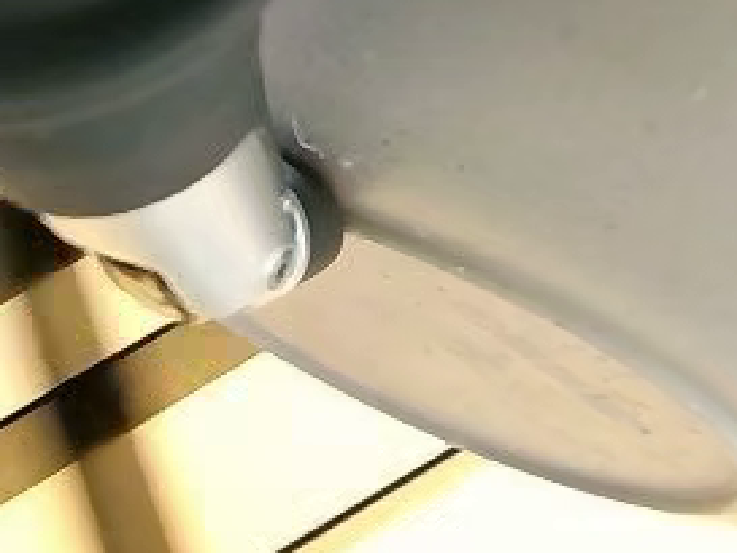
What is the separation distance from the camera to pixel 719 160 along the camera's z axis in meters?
0.10

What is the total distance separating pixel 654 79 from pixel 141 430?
59.4cm

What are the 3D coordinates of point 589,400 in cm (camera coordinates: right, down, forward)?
(5.2, 2.9, 20.2)

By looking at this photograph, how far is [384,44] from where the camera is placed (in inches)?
4.11

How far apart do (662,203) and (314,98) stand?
46 millimetres

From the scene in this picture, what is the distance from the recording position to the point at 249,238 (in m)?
0.11

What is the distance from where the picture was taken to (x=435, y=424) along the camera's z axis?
29.7cm

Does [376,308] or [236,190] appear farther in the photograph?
[376,308]

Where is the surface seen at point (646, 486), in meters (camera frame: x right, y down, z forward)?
(0.077, 0.057, 0.237)

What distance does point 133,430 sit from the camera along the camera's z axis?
2.116ft

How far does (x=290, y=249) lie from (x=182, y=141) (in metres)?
0.03

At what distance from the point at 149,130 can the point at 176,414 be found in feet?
1.90

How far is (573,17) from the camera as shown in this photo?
0.327 ft

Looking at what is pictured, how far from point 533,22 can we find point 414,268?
0.09m

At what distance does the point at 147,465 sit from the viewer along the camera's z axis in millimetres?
634

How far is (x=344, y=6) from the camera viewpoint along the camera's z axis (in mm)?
104

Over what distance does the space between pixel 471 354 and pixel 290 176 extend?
0.11m

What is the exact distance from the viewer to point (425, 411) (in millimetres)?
275

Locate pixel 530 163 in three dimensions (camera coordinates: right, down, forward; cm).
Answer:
(2.0, -1.4, 10.4)

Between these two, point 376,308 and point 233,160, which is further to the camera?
point 376,308

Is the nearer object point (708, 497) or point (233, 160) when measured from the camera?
point (233, 160)
